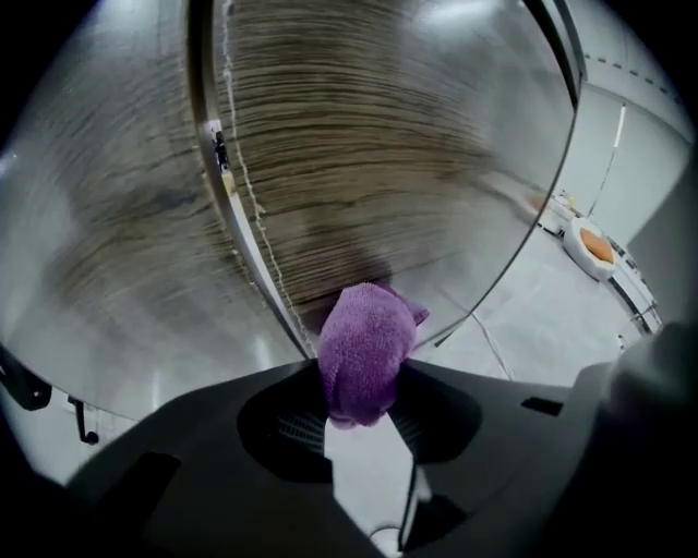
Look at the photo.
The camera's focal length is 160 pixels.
What is the Euclidean distance between the point at (456, 365) and the point at (477, 338)?
(1) 33.6 cm (2) 15.9 cm
(2)
Is the point at (381, 428) less than 20 cm out from the lens?
(1) No (2) Yes
(1)
How far off is the point at (477, 338) from whoever took this picture?
(1) 16.5 cm (2) 36.1 cm (3) 53.5 cm (4) 24.4 cm
(3)
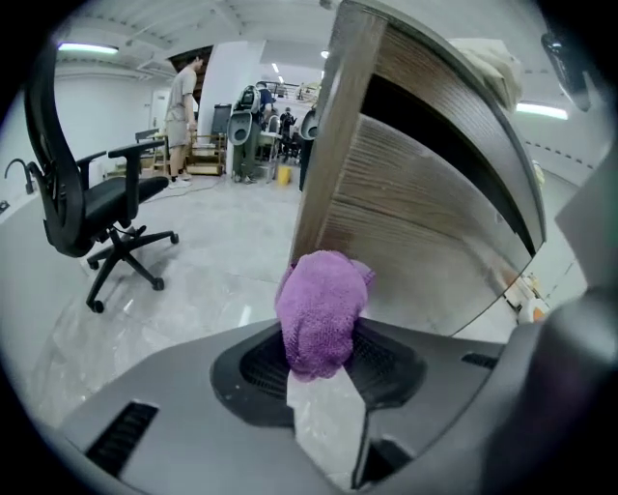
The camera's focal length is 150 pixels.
What is the Euclidean distance between the point at (220, 153) and the purple cloth located at (323, 309)?
(1) 302.2 cm (2) 525.9 cm
(1)
Is the point at (295, 337) less than 16 cm out from the lens?
(1) Yes (2) No
(1)
How far off is the point at (220, 153) from whoever took this picture?
(1) 70.4 cm (2) 203.4 cm (3) 41.4 cm (4) 119.7 cm
(2)
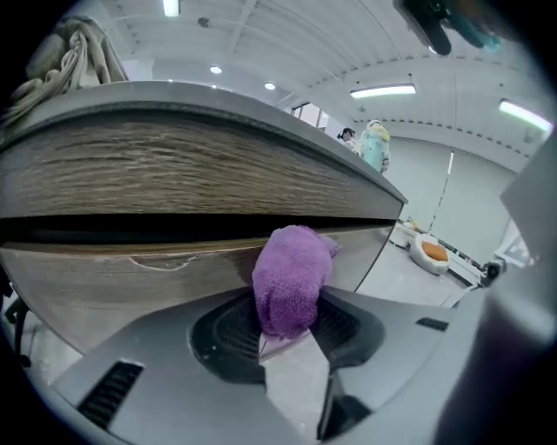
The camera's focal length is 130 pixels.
What is the Euclidean distance between the point at (385, 192) and the point at (266, 136)?
(1) 23.2 cm (2) 12.3 cm
(1)
Is the point at (266, 136) less than 5 cm out from the lens?
(1) Yes (2) No
(2)
How far off is the point at (390, 298) from whoever took this picture?
(1) 60.3 cm (2) 88.7 cm
(2)
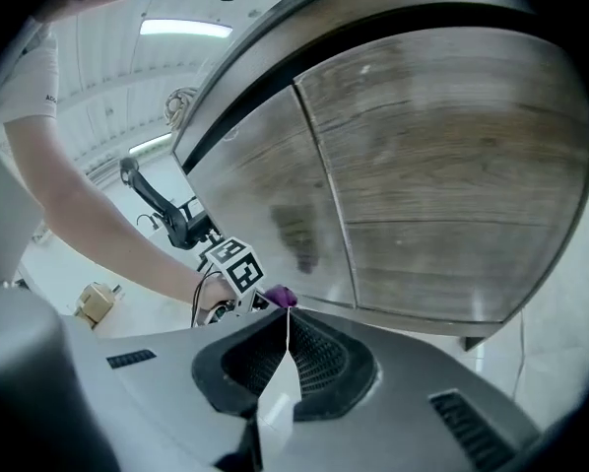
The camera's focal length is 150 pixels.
What is the Euclidean distance between the point at (317, 99) and the point at (359, 306)?
(1) 25.2 cm (2) 41.0 cm
(2)
Is the point at (341, 289) less than 20 cm out from the lens?
(1) Yes (2) No
(2)
How far off is the point at (347, 167) from whoever took this picture?
(1) 9.7 cm (2) 27.8 cm (3) 16.4 cm (4) 5.7 cm
(3)
